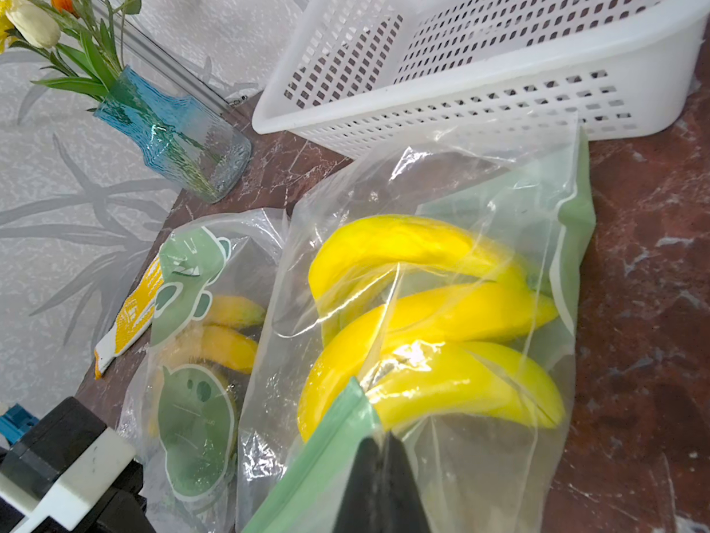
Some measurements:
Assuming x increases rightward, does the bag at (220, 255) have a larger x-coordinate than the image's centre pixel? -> No
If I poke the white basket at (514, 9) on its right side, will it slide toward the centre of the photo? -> Yes
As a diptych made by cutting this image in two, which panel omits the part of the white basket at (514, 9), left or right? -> Left
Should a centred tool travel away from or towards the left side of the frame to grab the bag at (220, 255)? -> Towards
